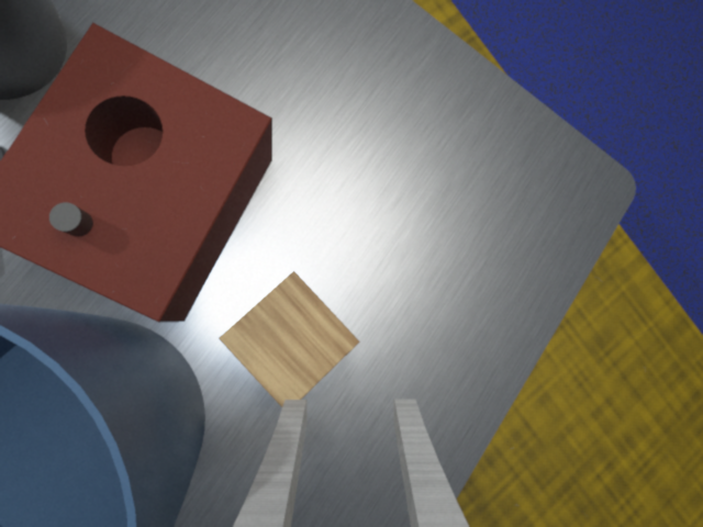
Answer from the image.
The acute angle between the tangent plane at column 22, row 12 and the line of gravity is 8°.
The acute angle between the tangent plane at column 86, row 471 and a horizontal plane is 0°.
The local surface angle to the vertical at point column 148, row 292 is 90°.
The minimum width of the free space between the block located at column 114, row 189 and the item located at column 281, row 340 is 0.02 metres.
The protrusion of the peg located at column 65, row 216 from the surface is 0.01 metres.
